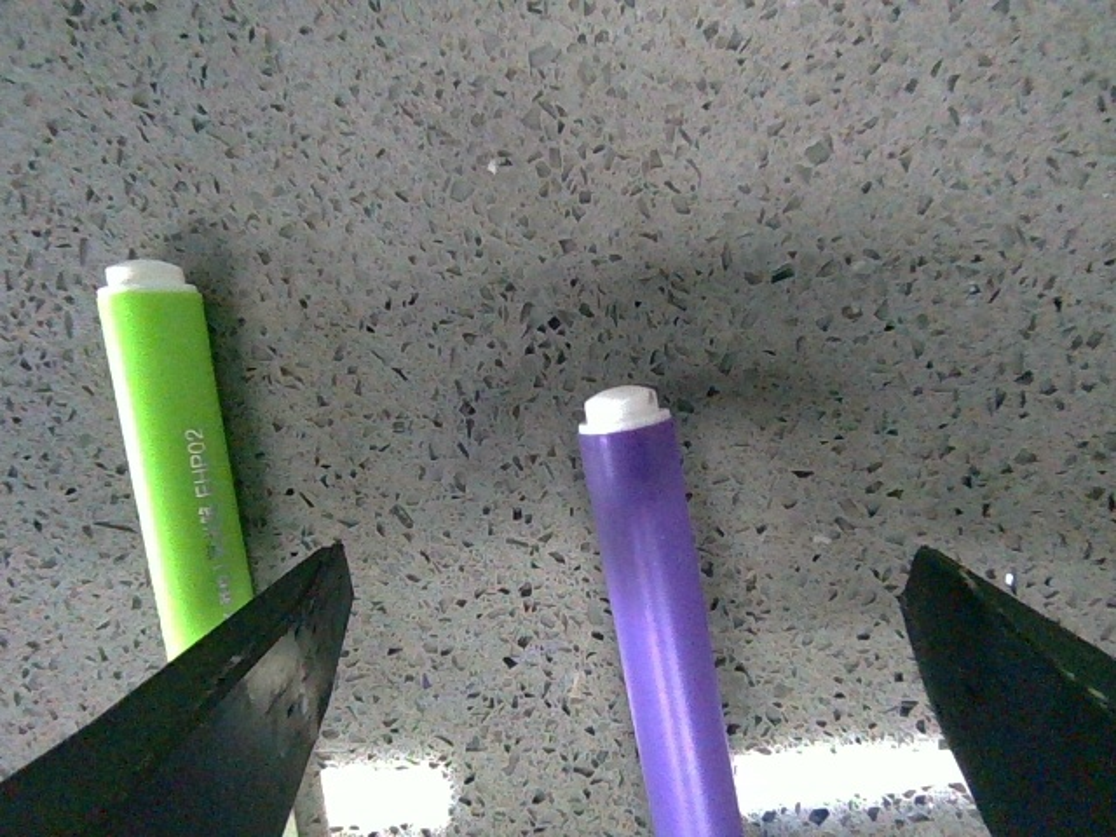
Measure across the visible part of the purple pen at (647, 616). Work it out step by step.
Real size ~ 1.5 cm
Endpoints: (614, 622), (705, 607)
Size in the image = sqrt((705 - 614)**2 + (622 - 607)**2) = 92 px
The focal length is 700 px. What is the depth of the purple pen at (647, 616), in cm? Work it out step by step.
Distance from the camera = focal length * real size / size in the image = 700 * 1.5 / 92 = 11.4 cm
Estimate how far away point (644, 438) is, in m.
0.109
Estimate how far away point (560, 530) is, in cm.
12.3
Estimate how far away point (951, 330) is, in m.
0.114
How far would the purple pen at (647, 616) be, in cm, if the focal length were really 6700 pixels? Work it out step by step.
Distance from the camera = focal length * real size / size in the image = 6700 * 1.5 / 92 = 109.2 cm
